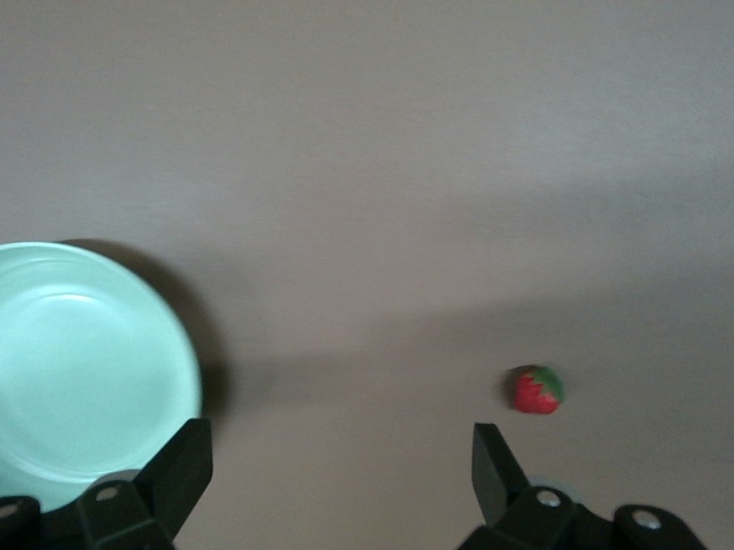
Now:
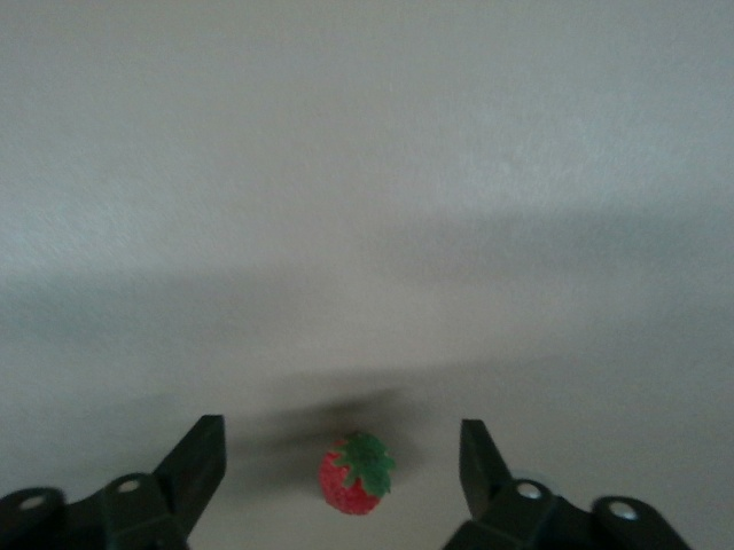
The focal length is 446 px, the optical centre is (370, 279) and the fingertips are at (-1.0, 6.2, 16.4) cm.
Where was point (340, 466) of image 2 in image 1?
[536, 384]
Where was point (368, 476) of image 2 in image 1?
[555, 389]
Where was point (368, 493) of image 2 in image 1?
[556, 400]
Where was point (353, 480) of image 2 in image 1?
[549, 392]
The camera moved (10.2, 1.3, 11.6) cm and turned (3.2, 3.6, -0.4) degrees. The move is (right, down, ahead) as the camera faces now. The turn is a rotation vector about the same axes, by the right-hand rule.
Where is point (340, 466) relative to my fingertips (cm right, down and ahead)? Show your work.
In image 1: (536, 384)
Lens distortion: small
With the camera's turn undone = (536, 384) rotated by (-3.2, -3.6, 0.4) degrees = (506, 409)
Shift in x = 506 - 340 = 166 px
Pixels from centre = 506 - 370 = 136 px
Depth = (focal length * move right - pixels from centre * move ahead) / shift = (446 * 10.2 - 136 * 11.6) / 166 = (4549.2 - 1577.6) / 166 = 2971.6 / 166 = 17.9 cm
Right of the camera = (x - centre x) * depth / focal length = (340 - 370) * 17.9 / 446 = -1.2 cm
Down from the camera = (y - centre y) * depth / focal length = (466 - 279) * 17.9 / 446 = 7.5 cm
From the fingertips = (right, down, depth) - fingertips = (-1.2, 7.5, 17.9) - (-1.0, 6.2, 16.4) = (-0.2, 1.3, 1.5) cm
Between the fingers? maybe
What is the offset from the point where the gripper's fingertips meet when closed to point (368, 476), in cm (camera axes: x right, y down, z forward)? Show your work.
In image 1: (555, 389)
Lens distortion: small
With the camera's turn undone = (555, 389) rotated by (-3.2, -3.6, 0.4) degrees = (525, 414)
Shift in x = 525 - 368 = 157 px
Pixels from centre = 525 - 370 = 155 px
Depth = (focal length * move right - pixels from centre * move ahead) / shift = (446 * 10.2 - 155 * 11.6) / 157 = (4549.2 - 1798) / 157 = 2751.2 / 157 = 17.5 cm
Right of the camera = (x - centre x) * depth / focal length = (368 - 370) * 17.5 / 446 = -0.1 cm
Down from the camera = (y - centre y) * depth / focal length = (476 - 279) * 17.5 / 446 = 7.7 cm
From the fingertips = (right, down, depth) - fingertips = (-0.1, 7.7, 17.5) - (-1.0, 6.2, 16.4) = (0.9, 1.5, 1.1) cm
Between the fingers? maybe
